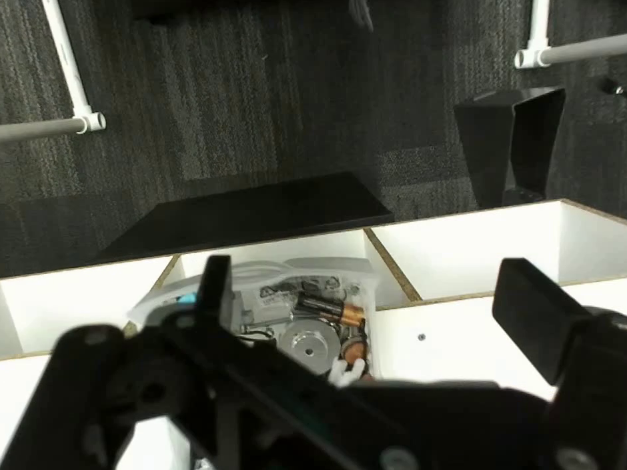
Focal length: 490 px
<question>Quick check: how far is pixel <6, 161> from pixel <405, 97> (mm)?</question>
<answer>1012 mm.</answer>
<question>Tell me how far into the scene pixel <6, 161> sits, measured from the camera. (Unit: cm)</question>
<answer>118.7 cm.</answer>
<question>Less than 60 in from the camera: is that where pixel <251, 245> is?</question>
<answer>Yes.</answer>
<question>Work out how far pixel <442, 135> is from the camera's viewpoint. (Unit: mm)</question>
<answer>1245 mm.</answer>
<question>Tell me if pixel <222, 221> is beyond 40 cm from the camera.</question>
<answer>Yes.</answer>
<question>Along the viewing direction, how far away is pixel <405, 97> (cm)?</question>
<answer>121.3 cm.</answer>
